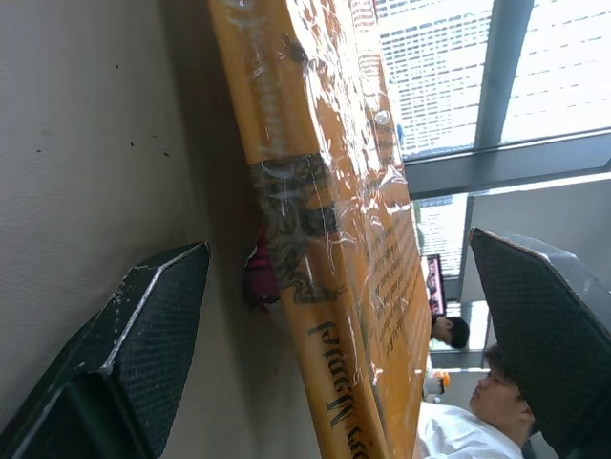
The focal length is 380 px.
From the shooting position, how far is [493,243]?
90 millimetres

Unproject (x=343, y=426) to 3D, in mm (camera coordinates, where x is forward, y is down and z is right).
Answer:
(88, 46, 9)

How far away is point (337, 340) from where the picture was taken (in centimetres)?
8.6

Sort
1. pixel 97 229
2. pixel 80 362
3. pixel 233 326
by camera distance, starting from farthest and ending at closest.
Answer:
pixel 233 326
pixel 97 229
pixel 80 362

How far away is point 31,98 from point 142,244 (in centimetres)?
3.8

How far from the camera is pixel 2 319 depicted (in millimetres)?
61

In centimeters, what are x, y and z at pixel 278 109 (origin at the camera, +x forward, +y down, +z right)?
(8.5, -2.8, -0.6)

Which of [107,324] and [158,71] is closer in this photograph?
[107,324]

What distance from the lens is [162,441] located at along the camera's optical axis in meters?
0.069

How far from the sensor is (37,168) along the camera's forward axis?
72 mm

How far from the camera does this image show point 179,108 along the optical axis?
11.4 centimetres

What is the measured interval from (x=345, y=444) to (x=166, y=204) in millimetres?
76

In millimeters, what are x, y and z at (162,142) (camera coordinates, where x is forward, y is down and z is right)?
(105, -25, -40)

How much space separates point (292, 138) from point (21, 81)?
54 millimetres

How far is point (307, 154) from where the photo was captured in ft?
0.280

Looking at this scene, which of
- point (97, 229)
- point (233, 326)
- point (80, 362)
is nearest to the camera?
point (80, 362)

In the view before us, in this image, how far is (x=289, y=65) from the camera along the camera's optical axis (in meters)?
0.084

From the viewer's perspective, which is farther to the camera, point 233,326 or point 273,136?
point 233,326

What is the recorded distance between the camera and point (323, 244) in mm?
86

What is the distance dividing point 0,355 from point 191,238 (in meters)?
0.055

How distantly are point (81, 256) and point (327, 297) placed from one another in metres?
0.053

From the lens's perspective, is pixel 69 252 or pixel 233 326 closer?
pixel 69 252
